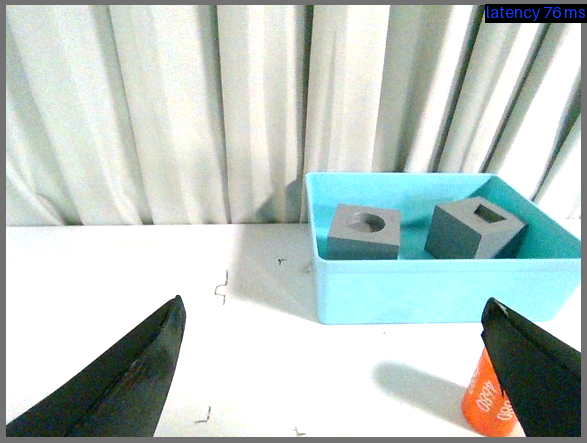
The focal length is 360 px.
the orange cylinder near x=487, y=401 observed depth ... 12.1 inches
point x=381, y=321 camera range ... 17.0 inches
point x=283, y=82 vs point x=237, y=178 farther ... point x=237, y=178
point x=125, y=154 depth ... 22.2 inches
